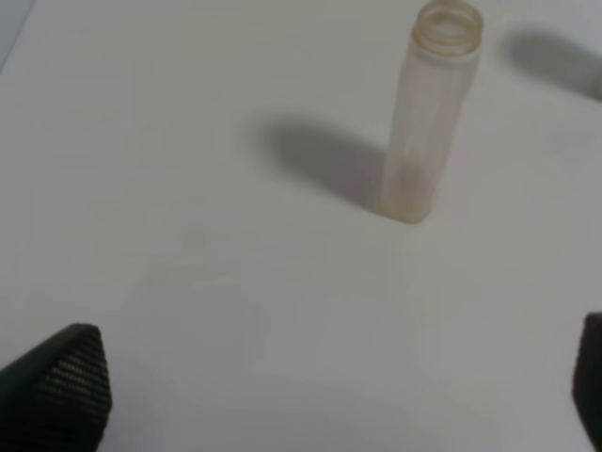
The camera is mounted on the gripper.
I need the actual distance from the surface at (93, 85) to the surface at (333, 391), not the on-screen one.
My estimate is 35.4 cm.
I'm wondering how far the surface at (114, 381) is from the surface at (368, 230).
My estimate is 20.2 cm.
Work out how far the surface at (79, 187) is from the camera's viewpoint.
Somewhere near 44.9 cm.
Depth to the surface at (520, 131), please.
49.2 cm.
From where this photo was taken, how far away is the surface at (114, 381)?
35.0 cm, roughly.
